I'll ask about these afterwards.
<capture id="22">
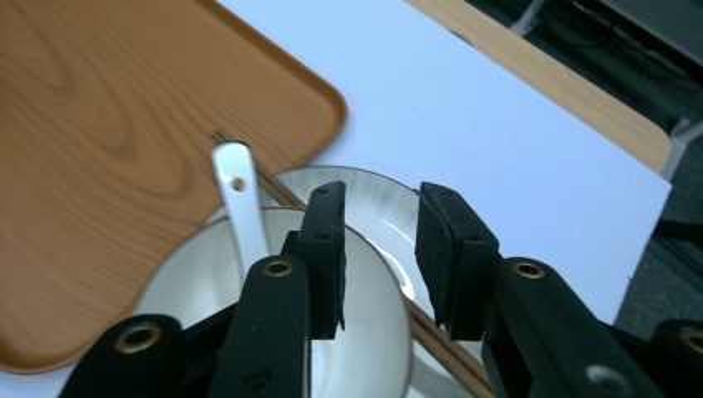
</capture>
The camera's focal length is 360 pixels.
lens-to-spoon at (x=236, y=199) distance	16 cm
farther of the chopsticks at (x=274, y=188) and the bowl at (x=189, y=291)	the chopsticks
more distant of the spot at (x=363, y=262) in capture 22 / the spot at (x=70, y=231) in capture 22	the spot at (x=70, y=231) in capture 22
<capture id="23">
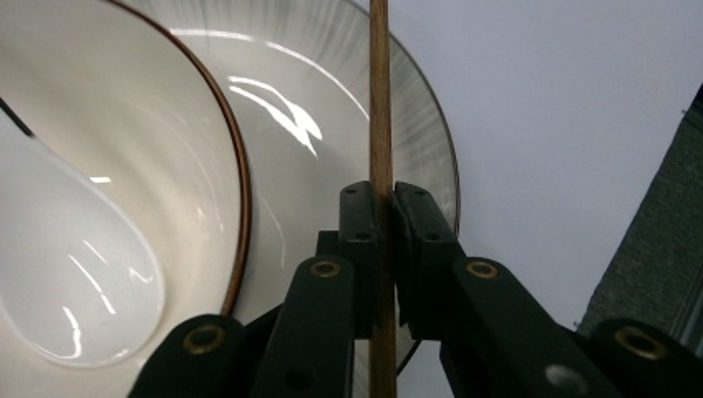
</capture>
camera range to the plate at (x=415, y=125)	13 cm
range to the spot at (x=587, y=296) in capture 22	26 cm
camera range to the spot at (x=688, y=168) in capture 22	126 cm
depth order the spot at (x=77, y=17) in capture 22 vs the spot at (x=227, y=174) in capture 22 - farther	the spot at (x=77, y=17) in capture 22
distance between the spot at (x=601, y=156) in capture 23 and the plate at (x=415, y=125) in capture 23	10 cm
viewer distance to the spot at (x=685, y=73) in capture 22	143 cm
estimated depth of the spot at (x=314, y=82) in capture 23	15 cm
